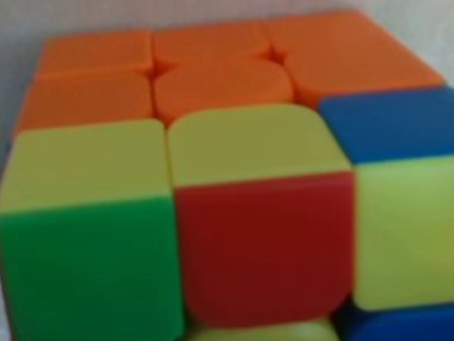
Input: how far left right up down to get on the puzzle cube at pixel (x=250, y=209)
Reply in plain English.
Output: The move is 0 centimetres to the right and 3 centimetres up.
